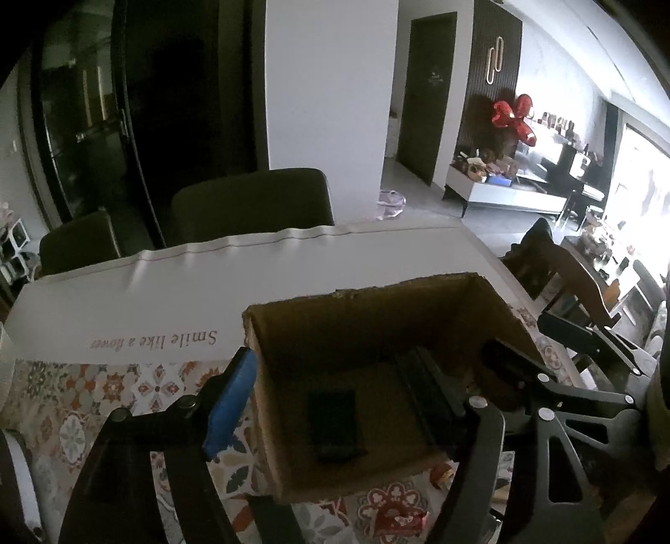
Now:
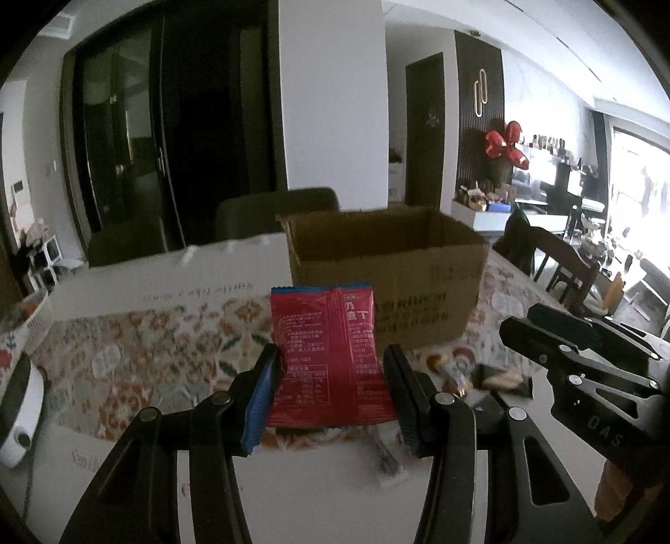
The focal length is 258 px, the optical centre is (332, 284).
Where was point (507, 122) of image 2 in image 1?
[518, 94]
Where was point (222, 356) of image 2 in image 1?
hidden
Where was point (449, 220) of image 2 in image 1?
[502, 307]
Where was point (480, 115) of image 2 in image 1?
[490, 83]
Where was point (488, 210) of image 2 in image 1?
[488, 182]
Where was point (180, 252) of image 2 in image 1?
[131, 263]
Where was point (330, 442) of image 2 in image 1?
out of view
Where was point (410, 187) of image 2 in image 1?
[404, 147]
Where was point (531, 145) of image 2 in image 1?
[539, 122]
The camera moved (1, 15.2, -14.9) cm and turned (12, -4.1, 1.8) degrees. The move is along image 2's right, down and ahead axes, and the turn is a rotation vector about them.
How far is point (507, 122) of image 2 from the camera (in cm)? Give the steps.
Same point in image 1: (518, 94)
Lens distortion: too large to triangulate
Depth ≈ 190.1 cm
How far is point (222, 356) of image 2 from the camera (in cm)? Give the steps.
Same point in image 1: hidden, so can't triangulate
Depth ≈ 32.8 cm
